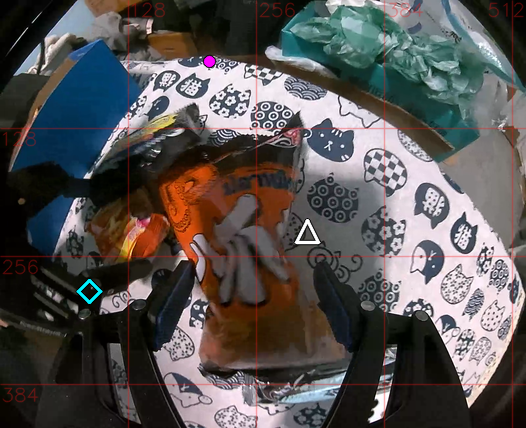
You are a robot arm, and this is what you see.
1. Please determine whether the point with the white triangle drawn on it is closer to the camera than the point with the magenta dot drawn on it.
yes
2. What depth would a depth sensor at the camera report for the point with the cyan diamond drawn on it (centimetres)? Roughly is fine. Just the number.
8
